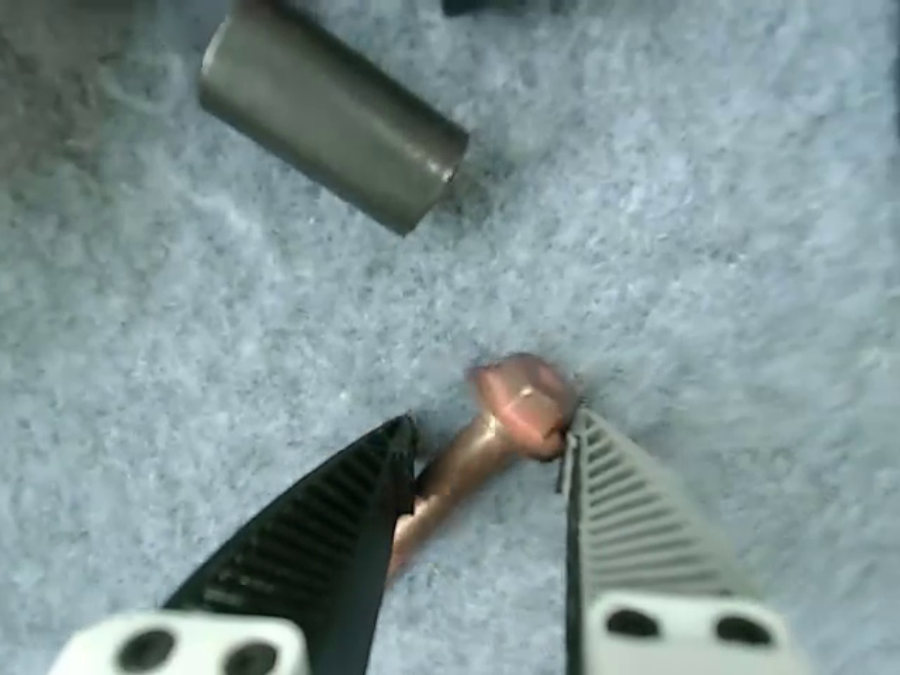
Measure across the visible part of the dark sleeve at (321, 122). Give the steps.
Physical span ≈ 1.7 cm
Edge pixels: (294, 165), (364, 57)
Span in pixels = √((364 - 294)² + (165 - 57)²) = 129 px
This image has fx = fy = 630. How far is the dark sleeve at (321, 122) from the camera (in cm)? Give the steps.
Depth = focal length × physical span / span in pixels = 630 × 1.7 / 129 = 8.3 cm
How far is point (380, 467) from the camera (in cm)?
10.8
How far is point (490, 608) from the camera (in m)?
0.140
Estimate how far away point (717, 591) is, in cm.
7.9
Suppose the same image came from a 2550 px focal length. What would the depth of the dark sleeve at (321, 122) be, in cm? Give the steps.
Depth = focal length × physical span / span in pixels = 2550 × 1.7 / 129 = 33.6 cm
